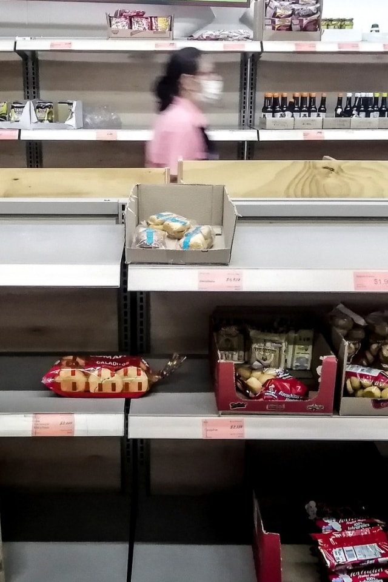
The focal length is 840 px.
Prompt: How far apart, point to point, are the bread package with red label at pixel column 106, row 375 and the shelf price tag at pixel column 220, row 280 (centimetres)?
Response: 46.0cm

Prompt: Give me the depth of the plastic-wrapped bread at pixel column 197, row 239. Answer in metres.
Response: 1.995m

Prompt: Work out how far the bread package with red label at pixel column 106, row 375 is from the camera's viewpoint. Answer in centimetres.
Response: 218.5cm

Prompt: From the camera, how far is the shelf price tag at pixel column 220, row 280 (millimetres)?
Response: 1919mm

